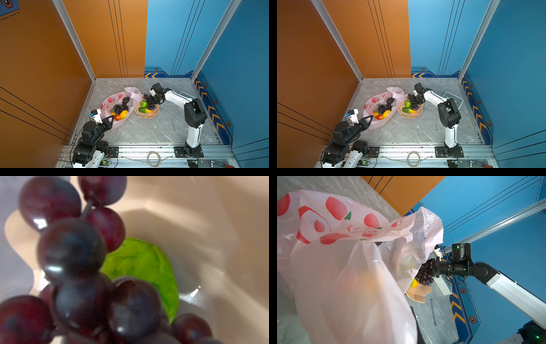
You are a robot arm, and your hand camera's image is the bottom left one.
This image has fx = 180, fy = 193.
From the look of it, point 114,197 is 9.1 centimetres from the camera.
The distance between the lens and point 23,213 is 8.4 centimetres.
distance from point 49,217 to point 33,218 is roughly 0.7 centimetres
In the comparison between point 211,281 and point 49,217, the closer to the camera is point 49,217.
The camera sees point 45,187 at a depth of 7.9 centimetres.
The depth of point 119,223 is 9.4 centimetres.
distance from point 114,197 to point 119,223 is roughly 1.2 centimetres
